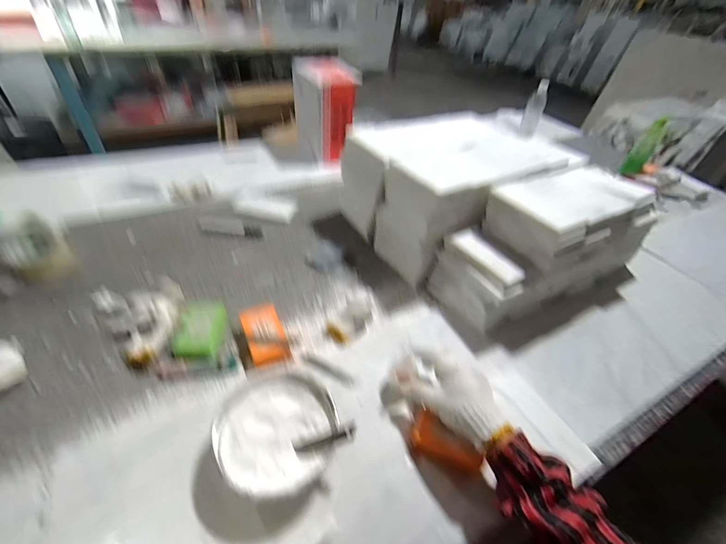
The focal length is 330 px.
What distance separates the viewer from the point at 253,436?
0.41 m

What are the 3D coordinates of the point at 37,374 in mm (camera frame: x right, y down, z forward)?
(-481, 151, 487)

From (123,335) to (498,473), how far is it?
586 mm

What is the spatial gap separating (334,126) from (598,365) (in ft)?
2.99

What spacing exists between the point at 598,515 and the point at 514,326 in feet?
1.11

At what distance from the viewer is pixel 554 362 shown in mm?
587

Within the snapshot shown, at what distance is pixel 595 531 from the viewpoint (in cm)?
31.5

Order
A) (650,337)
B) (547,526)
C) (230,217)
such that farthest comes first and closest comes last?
1. (230,217)
2. (650,337)
3. (547,526)

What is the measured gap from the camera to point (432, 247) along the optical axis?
64.7 cm

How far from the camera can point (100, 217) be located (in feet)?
2.56

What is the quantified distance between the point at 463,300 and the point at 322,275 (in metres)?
0.29

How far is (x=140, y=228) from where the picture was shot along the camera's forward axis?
0.75 metres

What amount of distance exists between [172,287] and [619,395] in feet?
2.61

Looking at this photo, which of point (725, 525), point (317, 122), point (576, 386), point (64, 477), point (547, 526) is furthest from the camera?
point (725, 525)

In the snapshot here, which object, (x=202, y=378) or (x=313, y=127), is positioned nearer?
(x=202, y=378)

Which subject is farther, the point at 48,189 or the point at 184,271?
the point at 48,189

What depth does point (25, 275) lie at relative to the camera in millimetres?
624

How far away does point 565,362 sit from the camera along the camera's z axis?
59.3 centimetres

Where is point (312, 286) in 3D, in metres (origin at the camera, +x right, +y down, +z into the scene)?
(-0.104, 0.029, 0.677)

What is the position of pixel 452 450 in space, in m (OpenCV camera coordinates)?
(0.114, 0.229, 0.424)

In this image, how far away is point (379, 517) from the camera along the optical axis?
391 mm

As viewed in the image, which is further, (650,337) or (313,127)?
(313,127)

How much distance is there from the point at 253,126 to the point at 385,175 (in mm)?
2107
